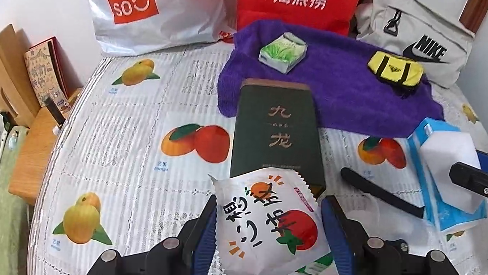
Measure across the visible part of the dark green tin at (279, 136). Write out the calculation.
Real size ≈ 7.7 cm
Edges: (234, 131), (320, 141)
Apparent size = √((320 - 234)² + (141 - 131)²) = 87 px
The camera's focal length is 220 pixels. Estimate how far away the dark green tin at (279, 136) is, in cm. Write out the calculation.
Depth = focal length · real size / apparent size = 220 · 7.7 / 87 = 19.5 cm
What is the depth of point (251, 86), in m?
0.225
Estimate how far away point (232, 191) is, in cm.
11.8
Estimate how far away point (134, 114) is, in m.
0.258
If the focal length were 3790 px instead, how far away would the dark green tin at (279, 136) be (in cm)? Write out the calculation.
Depth = focal length · real size / apparent size = 3790 · 7.7 / 87 = 335.4 cm
